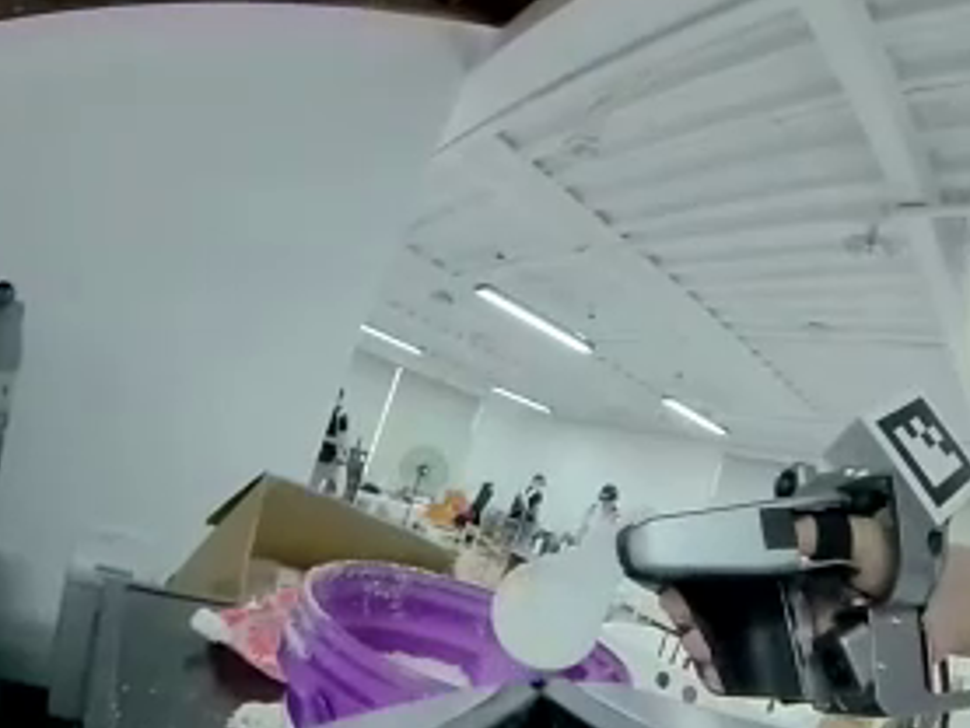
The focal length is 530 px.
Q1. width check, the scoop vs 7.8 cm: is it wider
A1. nope

